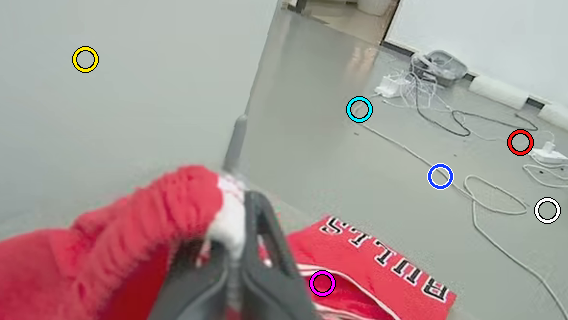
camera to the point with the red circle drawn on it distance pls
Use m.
2.79 metres.
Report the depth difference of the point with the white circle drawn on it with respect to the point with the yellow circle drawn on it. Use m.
1.30 metres.
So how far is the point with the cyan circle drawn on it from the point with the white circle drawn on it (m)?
0.93 metres.
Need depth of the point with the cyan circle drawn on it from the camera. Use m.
2.47 metres.
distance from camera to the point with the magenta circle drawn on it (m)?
0.43 metres.
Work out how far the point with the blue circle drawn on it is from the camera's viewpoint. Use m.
1.99 metres.
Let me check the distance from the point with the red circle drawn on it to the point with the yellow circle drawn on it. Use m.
2.64 metres.
